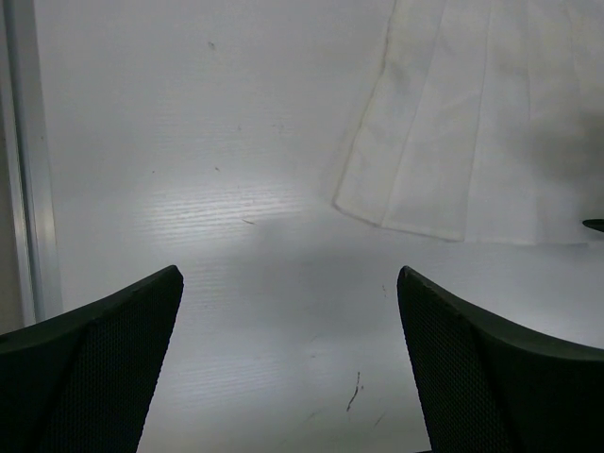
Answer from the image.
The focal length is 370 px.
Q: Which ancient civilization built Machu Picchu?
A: Machu Picchu was built by the Inca.
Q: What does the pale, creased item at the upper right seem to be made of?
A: It seems to be made of fabric.
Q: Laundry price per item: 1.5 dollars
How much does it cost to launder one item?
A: 1.5 dollars
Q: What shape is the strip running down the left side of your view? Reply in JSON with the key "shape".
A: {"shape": "long, narrow and straight"}
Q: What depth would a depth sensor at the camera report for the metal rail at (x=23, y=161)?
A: 33.7 cm.
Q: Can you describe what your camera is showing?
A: A pale, creased piece of cloth lies on a scuffed whitish surface, with two dark gripper fingers at the lower corners and a metallic strip along the left edge.
